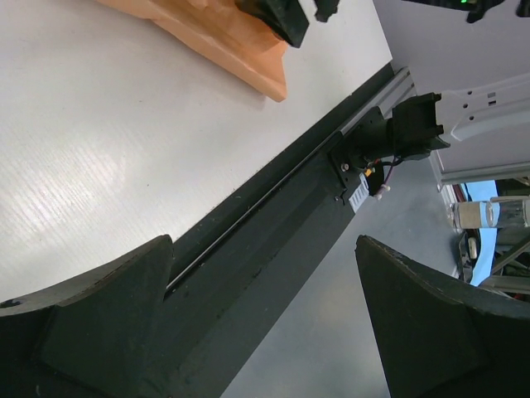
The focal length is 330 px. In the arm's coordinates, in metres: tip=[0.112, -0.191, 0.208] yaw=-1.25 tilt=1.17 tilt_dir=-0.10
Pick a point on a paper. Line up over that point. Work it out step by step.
Paper: at (228, 36)
Spot straight below the gripper: (114, 241)
Error right in the picture ≈ 0.085 m
Error up in the picture ≈ 0.210 m
Picture right, in the arm's axes = (cos(yaw), sin(yaw)) = (cos(-1.25), sin(-1.25)) = (0.315, -0.949)
Picture up, in the arm's axes = (-sin(yaw), cos(yaw)) = (0.949, 0.315)
Move = error right × picture right + error up × picture up = 0.085 × (0.315, -0.949) + 0.210 × (0.949, 0.315) = (0.226, -0.015) m
Goal = tip + move = (0.112, -0.191) + (0.226, -0.015) = (0.338, -0.206) m
Distance to move = √(0.226² + (-0.015)²) = 0.226 m
Lined up before the move (within 0.02 m)? 0.226 ≥ 0.02, so no
